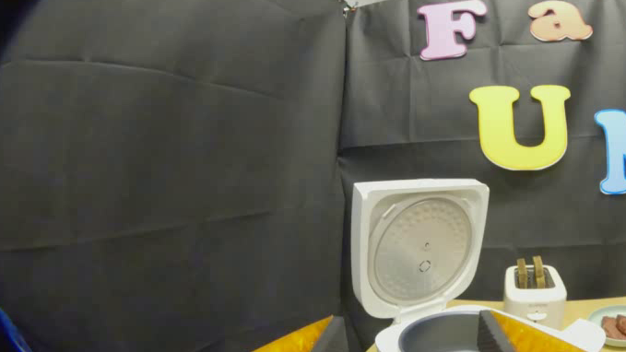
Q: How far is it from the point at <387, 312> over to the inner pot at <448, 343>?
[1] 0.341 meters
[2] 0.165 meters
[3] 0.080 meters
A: [2]
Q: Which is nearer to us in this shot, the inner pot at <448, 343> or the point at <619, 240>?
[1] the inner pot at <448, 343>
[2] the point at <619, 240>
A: [1]
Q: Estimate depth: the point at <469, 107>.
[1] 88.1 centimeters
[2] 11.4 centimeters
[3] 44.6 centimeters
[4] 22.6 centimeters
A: [1]
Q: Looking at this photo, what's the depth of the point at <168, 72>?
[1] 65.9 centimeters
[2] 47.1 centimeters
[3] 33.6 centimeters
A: [1]
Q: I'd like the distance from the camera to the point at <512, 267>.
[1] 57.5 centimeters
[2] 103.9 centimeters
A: [1]
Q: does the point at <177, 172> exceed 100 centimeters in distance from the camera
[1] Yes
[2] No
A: [2]
